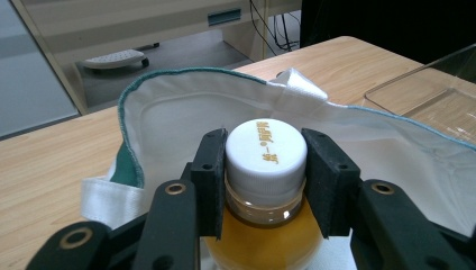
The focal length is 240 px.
- Report the depth value at the bag @ (x=185, y=102). Measure in m.
- The scene depth at the bag @ (x=185, y=102) is 0.159 m.
- To grasp the white ribbed cap @ (x=266, y=150), what opening width is needed (m)?
- A gripper closing on the white ribbed cap @ (x=266, y=150) needs an opening of about 0.027 m.
- How far is the bottle @ (x=272, y=237) from me, looking through this camera (m)?
- From the lens, the bottle @ (x=272, y=237) is about 0.082 m away.
